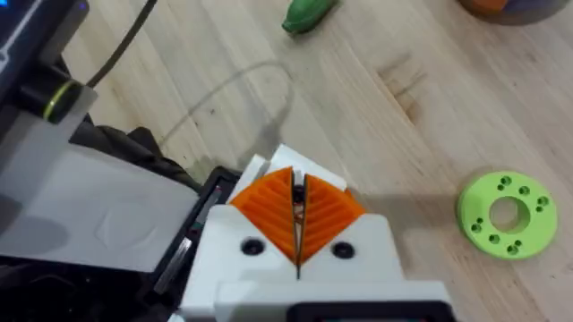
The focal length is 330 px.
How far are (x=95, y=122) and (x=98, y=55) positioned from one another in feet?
0.334

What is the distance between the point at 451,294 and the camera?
352 mm

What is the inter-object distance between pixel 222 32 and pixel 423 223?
35.1 cm

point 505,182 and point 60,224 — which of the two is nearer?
point 60,224

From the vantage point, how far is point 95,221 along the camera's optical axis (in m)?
0.167

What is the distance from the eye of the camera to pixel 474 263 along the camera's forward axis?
352mm

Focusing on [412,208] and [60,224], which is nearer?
[60,224]

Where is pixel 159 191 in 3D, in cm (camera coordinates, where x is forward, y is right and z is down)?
(19.0, -7.6, 2.1)

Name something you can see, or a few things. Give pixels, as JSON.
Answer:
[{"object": "bright green ring", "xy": [506, 215]}]

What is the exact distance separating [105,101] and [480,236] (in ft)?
1.647

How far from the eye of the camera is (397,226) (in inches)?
14.63

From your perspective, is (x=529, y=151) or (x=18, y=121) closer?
(x=18, y=121)

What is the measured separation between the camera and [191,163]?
42.8 cm

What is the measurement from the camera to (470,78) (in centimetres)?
37.7

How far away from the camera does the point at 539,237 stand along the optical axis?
326 mm

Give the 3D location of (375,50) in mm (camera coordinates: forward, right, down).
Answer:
(401, 104, -130)

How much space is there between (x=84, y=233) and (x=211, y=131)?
27.3 centimetres

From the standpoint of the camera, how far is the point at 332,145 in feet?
1.301
